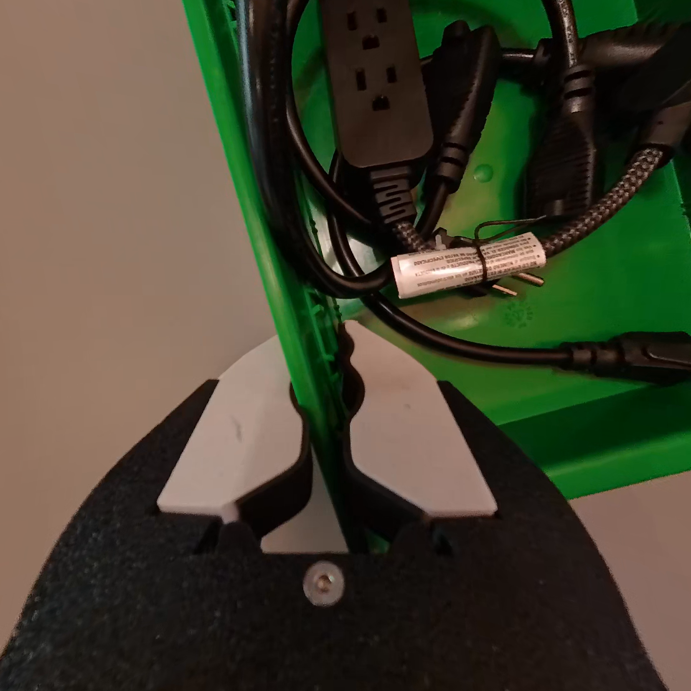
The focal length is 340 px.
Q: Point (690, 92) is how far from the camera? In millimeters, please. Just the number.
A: 129
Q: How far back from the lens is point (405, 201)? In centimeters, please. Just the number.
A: 14.4
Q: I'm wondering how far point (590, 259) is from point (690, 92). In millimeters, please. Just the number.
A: 71
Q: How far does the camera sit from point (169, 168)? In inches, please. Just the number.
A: 7.2
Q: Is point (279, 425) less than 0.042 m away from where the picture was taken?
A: No.
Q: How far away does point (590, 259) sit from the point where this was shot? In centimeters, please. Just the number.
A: 18.4
